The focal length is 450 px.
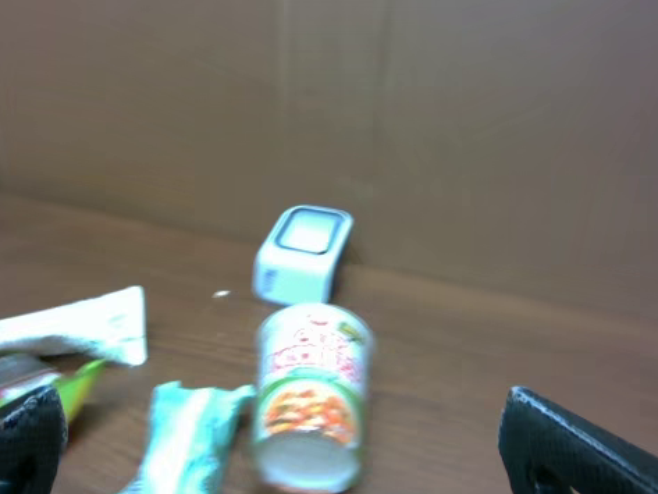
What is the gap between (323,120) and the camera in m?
0.63

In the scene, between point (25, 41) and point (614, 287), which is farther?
point (25, 41)

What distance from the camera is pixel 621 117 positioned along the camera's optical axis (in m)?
0.53

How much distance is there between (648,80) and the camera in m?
0.51

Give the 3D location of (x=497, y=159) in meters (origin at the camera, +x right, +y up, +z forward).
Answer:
(0.204, 0.108, 0.577)

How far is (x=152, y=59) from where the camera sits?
67.9cm

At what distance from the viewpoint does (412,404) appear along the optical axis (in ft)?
1.32

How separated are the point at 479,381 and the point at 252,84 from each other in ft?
1.58

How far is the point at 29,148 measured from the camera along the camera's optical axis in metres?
0.82

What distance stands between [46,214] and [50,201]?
0.283 feet

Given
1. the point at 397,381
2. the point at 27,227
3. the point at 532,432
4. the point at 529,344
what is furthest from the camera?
the point at 27,227

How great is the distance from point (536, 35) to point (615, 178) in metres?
0.18

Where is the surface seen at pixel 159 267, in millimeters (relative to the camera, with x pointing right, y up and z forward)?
(-237, -29, 609)

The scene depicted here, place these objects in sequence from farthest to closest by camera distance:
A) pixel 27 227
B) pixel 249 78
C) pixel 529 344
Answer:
1. pixel 27 227
2. pixel 249 78
3. pixel 529 344

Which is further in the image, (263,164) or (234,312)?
(263,164)

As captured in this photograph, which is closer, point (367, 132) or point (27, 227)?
point (367, 132)

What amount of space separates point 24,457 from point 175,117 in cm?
69.7

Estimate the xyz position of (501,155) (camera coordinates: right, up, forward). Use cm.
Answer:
(20.8, 11.2, 57.4)

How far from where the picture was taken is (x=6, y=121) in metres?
0.82

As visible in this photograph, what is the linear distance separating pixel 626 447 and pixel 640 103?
559mm

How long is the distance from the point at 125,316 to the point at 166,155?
38.9 cm

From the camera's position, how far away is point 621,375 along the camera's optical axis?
476mm

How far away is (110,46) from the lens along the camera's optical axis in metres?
0.70
